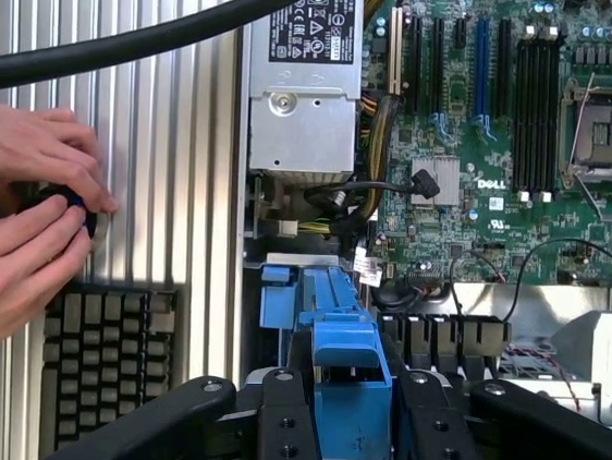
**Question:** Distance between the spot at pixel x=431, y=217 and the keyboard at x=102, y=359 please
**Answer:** 13 inches.

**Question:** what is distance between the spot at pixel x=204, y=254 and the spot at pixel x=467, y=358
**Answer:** 10 inches.

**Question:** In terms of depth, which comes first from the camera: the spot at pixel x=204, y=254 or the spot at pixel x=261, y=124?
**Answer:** The spot at pixel x=261, y=124.

